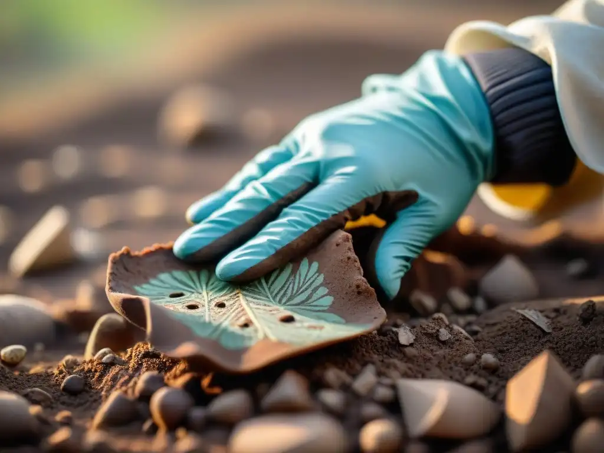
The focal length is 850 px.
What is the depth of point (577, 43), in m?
0.48
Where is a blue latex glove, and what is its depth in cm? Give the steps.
Location: (355, 176)
Endpoints: (183, 258), (488, 111)
Span in the image = sqrt((488 - 183)^2 + (258 - 111)^2) = 339 px
True span: about 18.5 cm
Depth = focal length * true span / span in the image = 850 * 18.5 / 339 = 46.4 cm
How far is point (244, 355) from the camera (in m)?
0.37
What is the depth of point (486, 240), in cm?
57.5
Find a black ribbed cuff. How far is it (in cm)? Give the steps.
Location: (523, 118)
Endpoints: (499, 49), (547, 183)
Span in the image = sqrt((547 - 499)^2 + (183 - 49)^2) = 142 px
True span: about 8.3 cm
Depth = focal length * true span / span in the image = 850 * 8.3 / 142 = 49.7 cm
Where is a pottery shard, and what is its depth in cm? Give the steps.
Location: (446, 409)
Endpoints: (399, 399), (498, 420)
Span in the image = sqrt((498 - 399)^2 + (420 - 399)^2) = 101 px
True span: about 4.3 cm
Depth = focal length * true span / span in the image = 850 * 4.3 / 101 = 36.2 cm
